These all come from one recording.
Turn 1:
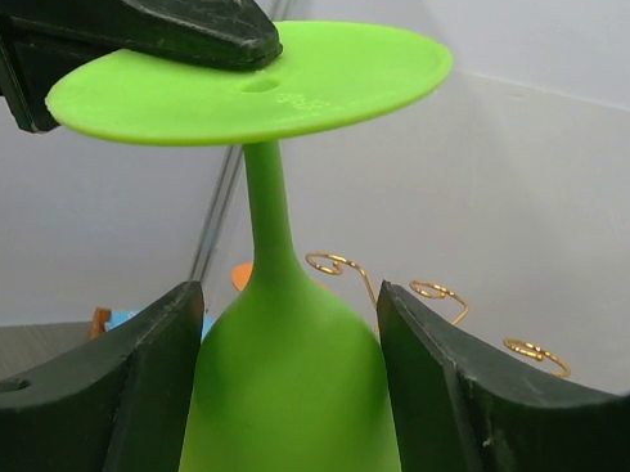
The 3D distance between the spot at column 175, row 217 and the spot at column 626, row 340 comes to 30 inches.
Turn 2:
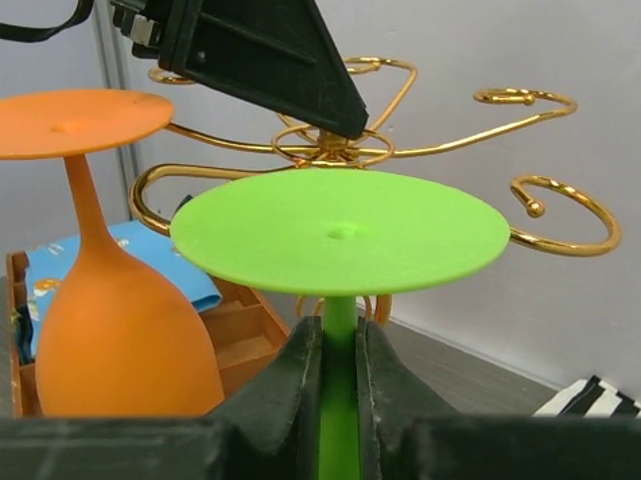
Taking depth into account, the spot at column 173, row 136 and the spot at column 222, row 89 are 26 inches apart.
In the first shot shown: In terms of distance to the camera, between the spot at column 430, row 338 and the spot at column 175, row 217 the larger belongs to the spot at column 175, row 217.
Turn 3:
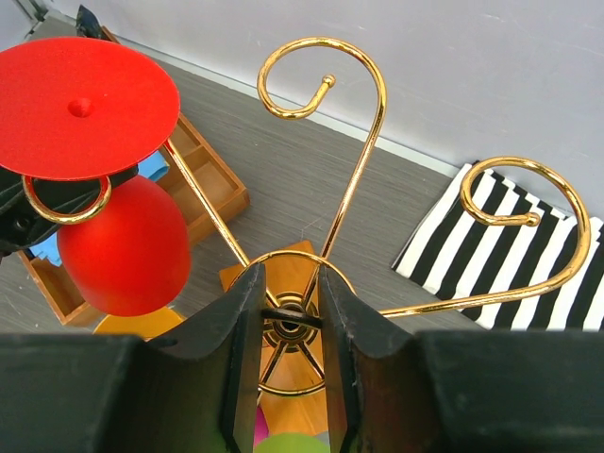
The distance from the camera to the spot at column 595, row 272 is 18 inches.
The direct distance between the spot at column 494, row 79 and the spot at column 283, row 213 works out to 11 inches.
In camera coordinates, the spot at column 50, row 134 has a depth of 5 inches.
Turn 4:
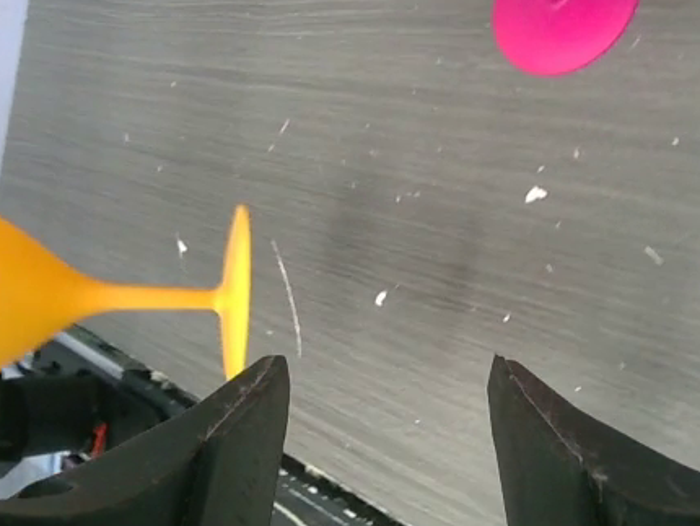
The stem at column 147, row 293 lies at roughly 10 inches from the camera.
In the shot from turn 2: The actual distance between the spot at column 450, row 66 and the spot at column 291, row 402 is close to 20 inches.
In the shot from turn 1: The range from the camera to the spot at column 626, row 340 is 23 inches.
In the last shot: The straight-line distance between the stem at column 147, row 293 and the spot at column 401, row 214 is 6 inches.
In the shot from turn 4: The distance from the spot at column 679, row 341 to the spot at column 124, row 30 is 20 inches.
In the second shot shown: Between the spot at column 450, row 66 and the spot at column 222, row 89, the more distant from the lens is the spot at column 450, row 66.
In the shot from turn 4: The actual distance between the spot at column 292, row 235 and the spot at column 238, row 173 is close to 3 inches.
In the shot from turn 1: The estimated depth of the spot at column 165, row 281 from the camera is 40 inches.
